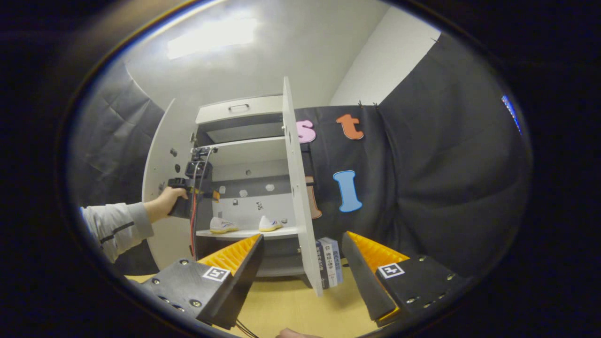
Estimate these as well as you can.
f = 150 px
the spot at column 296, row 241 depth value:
75.4cm.
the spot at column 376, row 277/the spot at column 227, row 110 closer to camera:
The spot at column 376, row 277.
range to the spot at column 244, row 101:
71.5cm.
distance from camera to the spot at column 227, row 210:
79.4cm.
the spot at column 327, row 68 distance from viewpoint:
164.6cm.
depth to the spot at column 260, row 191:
85.6cm.
